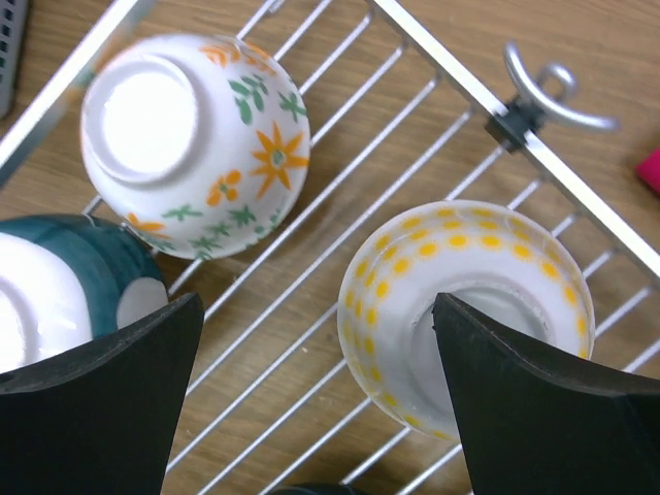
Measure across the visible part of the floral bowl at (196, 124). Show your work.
Physical size ≈ 10.6 cm
Opposite edges: (195, 35), (195, 257)
Size in pixels = 257 - 35 = 222 px
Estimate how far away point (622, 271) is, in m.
0.229
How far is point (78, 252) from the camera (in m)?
0.188
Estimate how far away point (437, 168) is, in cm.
24.5
